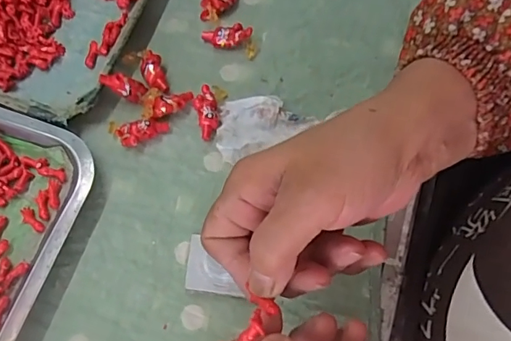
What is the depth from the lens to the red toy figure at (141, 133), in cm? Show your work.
Edge pixels: (117, 138), (169, 124)
True span across the view ~ 4.3 cm
Span in pixels = sqrt((169 - 117)**2 + (138 - 124)**2) = 54 px
Focal length ~ 480 px
Depth = focal length * true span / span in pixels = 480 * 4.3 / 54 = 38.2 cm
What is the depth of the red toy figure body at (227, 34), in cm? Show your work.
Edge pixels: (202, 39), (252, 29)
True span across the view ~ 4.4 cm
Span in pixels = sqrt((252 - 202)**2 + (39 - 29)**2) = 51 px
Depth = focal length * true span / span in pixels = 480 * 4.4 / 51 = 41.4 cm
